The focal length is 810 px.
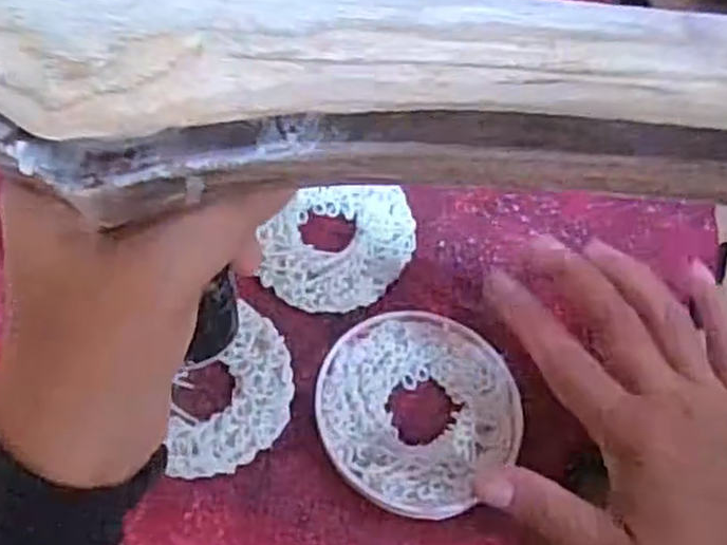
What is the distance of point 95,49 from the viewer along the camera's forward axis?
0.161 meters

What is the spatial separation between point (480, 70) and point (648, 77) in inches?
1.21

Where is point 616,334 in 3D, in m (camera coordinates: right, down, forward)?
(0.097, 0.023, 0.331)

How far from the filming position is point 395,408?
0.365m

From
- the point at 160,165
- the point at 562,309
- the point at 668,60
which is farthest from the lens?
the point at 562,309

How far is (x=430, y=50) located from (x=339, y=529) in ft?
0.783

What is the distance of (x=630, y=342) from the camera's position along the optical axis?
33.0 cm

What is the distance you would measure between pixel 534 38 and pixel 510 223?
25.1 cm

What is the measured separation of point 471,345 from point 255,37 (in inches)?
9.32

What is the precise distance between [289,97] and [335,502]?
0.228 m

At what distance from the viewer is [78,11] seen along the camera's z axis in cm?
16.7

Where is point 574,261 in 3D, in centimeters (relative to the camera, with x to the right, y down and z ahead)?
(8.5, -0.6, 34.4)

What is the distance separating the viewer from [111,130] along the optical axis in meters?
0.166

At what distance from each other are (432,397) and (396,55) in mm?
230

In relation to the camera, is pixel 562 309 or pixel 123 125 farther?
pixel 562 309

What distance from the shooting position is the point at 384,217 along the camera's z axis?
1.288 ft

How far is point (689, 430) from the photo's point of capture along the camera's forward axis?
0.319 meters

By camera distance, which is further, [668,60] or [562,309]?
[562,309]

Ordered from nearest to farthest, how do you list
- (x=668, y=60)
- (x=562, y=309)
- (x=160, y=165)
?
(x=668, y=60) → (x=160, y=165) → (x=562, y=309)

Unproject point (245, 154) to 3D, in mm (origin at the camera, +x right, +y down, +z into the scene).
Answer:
(-28, -27, 181)

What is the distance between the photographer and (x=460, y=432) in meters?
0.361

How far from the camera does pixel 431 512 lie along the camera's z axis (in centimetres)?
34.5

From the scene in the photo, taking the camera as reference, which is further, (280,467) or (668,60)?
(280,467)
